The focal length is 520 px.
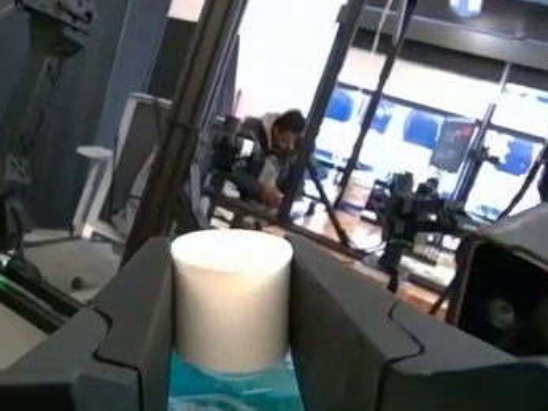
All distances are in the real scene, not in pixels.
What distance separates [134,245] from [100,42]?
265.0 cm

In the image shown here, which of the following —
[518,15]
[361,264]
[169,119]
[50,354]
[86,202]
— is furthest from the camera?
[518,15]

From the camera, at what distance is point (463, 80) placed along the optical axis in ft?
13.411

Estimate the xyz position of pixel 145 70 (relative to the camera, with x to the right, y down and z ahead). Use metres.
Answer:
(-0.860, -0.903, 3.334)

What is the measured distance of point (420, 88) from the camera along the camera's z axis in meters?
4.164

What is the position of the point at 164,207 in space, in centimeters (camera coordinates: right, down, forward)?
(-11.8, 0.2, 54.4)

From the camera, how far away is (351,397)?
0.074 meters

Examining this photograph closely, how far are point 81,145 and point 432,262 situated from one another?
208.9 centimetres

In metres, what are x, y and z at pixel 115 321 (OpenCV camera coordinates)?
(-0.021, 0.015, 0.068)

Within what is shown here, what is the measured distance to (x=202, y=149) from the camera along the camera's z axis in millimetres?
563

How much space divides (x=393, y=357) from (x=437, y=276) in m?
1.656

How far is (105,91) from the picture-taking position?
3.020m

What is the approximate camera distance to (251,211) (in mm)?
1705

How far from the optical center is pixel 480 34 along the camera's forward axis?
4059 mm

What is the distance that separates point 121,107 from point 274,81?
106.7 cm

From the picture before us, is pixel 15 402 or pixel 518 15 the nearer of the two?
pixel 15 402

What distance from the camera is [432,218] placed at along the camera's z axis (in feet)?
5.076

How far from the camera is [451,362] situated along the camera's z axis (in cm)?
6.3

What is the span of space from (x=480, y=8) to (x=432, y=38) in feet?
1.233

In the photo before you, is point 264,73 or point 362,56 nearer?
point 264,73

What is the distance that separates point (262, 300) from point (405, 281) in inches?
57.56

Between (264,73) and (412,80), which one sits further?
(412,80)

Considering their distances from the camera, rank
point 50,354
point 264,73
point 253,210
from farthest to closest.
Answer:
point 264,73 > point 253,210 > point 50,354
